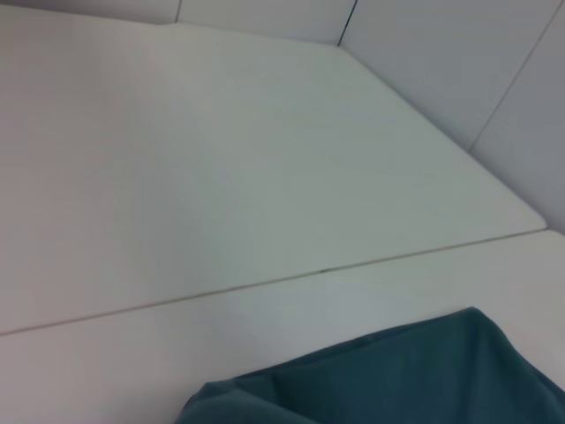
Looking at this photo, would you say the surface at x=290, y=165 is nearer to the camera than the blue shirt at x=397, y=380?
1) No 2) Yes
1
